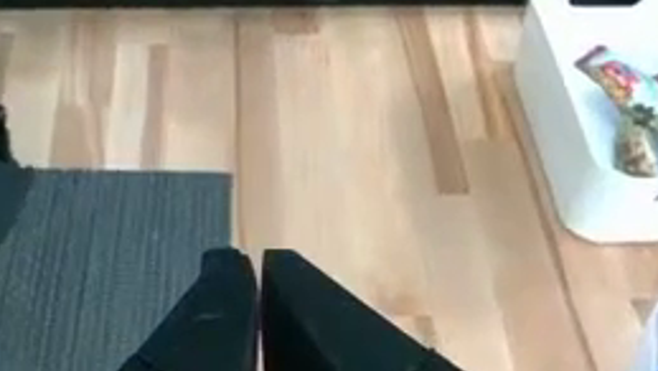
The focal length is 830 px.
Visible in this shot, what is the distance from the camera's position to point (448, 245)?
58.9 centimetres

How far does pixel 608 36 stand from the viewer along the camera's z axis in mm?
679

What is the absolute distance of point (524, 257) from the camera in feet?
1.939

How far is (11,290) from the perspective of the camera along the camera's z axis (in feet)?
1.717

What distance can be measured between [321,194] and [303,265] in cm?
50.1

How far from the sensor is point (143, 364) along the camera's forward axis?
0.238 feet

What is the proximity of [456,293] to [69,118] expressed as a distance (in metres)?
0.310

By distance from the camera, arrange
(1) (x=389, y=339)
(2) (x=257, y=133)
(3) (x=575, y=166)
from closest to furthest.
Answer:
1. (1) (x=389, y=339)
2. (3) (x=575, y=166)
3. (2) (x=257, y=133)

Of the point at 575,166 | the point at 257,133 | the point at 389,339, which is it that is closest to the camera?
the point at 389,339

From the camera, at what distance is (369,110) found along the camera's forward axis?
2.158ft

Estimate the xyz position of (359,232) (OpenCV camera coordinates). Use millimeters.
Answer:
(18, 32, 586)

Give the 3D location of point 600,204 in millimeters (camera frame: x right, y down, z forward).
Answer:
(172, 12, 571)

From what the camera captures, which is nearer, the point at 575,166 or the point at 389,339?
the point at 389,339

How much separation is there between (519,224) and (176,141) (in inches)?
9.94

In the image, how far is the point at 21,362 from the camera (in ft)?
1.622

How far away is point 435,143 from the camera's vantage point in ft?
2.116

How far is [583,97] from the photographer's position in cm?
64.9

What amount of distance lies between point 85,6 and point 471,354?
16.73 inches

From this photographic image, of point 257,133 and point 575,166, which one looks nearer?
point 575,166

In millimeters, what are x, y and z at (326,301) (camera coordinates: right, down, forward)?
(-1, 12, 90)

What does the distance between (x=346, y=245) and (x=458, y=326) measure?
8.9 cm

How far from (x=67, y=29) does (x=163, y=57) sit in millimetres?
90
